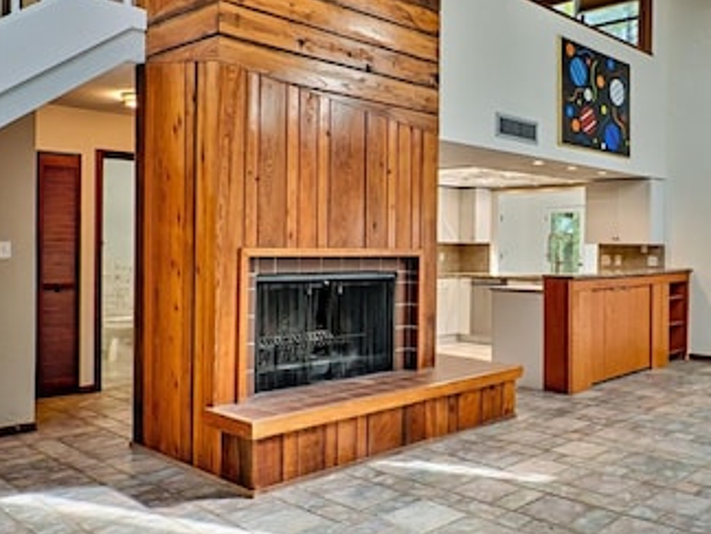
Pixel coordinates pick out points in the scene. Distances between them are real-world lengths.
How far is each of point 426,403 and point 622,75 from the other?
15.3ft

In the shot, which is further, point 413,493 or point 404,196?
point 404,196

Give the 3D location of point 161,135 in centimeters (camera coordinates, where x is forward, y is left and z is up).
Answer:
(443, 114, 79)

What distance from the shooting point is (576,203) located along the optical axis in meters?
11.1

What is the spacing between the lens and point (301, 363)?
462cm

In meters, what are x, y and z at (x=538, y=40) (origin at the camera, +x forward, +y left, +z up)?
(6.31, -1.66, 2.04)

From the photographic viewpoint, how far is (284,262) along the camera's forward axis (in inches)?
174

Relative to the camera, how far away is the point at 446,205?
10113mm

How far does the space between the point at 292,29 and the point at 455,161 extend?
277 cm

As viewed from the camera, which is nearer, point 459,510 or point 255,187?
point 459,510

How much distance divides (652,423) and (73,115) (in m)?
5.24

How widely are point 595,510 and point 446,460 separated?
108 cm

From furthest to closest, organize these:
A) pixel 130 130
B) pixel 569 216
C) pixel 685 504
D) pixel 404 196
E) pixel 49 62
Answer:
pixel 569 216 > pixel 130 130 > pixel 404 196 > pixel 49 62 > pixel 685 504

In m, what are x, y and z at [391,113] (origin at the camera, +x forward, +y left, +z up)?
(4.91, -0.26, 1.05)

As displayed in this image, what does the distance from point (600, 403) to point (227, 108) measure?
3.83m

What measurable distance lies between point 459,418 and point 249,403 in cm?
156

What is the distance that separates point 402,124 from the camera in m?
4.99

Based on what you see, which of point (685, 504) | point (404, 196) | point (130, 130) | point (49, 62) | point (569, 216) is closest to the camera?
point (685, 504)

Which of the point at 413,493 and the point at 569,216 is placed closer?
the point at 413,493

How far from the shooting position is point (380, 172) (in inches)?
190

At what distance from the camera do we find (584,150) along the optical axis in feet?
22.6

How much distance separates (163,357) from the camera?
4378mm

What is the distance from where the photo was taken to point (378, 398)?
14.1 ft
